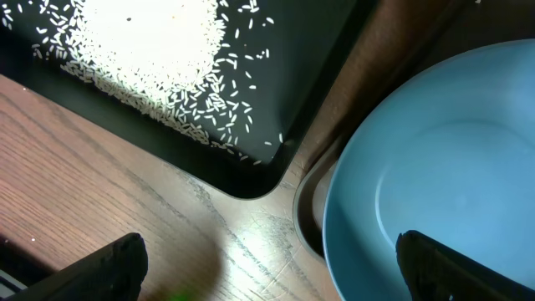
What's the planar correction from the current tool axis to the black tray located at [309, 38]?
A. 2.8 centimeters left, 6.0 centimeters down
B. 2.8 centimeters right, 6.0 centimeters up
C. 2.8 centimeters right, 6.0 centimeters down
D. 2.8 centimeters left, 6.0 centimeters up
B.
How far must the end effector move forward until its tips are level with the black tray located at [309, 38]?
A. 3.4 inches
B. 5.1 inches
B.
